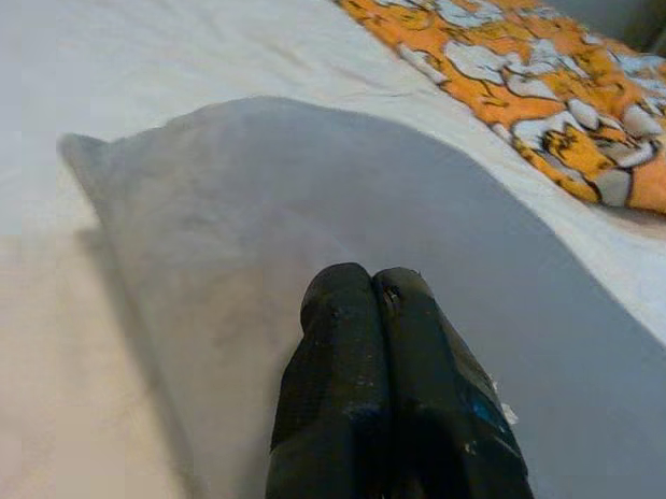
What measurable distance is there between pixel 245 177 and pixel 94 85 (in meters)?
0.37

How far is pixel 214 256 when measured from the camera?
175 mm

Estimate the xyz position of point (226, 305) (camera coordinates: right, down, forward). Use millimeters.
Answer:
(-38, 20, 158)

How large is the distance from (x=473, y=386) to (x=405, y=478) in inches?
0.63

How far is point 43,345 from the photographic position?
9.85 inches

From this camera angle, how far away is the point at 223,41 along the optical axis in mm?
620

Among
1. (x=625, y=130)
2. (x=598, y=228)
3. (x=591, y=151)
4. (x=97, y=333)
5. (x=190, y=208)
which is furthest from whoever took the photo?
(x=625, y=130)

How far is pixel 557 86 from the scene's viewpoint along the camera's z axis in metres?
0.75

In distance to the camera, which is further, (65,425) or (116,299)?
(116,299)

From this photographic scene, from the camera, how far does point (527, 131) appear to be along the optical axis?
0.61 metres

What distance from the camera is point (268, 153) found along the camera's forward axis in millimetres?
209

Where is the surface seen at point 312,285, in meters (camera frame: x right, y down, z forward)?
(-0.004, 0.007, 0.088)

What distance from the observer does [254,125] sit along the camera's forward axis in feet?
0.72

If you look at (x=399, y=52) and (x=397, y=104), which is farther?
(x=399, y=52)

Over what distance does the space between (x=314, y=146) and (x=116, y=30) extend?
0.51 m

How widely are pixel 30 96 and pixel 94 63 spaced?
0.315 feet

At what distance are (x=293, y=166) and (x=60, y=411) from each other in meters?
0.18

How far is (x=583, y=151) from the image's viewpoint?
1.899ft

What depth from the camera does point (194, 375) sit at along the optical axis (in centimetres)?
14.8

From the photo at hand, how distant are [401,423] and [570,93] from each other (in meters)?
0.84

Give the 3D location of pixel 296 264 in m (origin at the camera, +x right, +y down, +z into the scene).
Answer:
(-0.014, 0.006, 0.165)

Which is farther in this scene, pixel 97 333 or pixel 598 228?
pixel 598 228

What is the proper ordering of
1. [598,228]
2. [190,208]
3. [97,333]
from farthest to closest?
[598,228]
[97,333]
[190,208]
